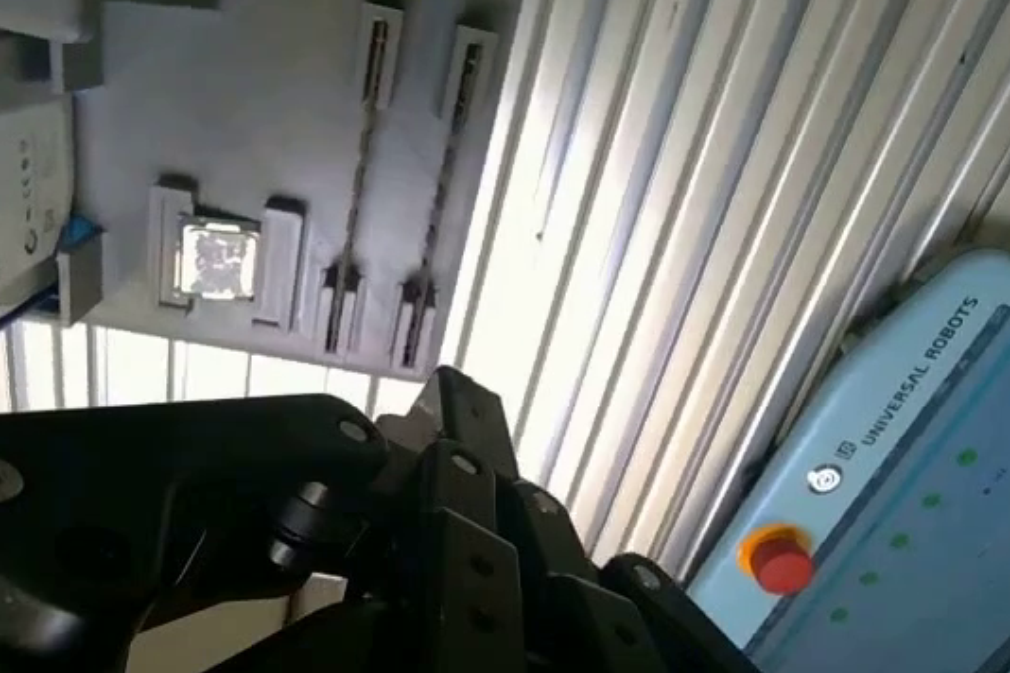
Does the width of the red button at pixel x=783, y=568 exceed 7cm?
no

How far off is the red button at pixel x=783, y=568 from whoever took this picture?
37.6cm

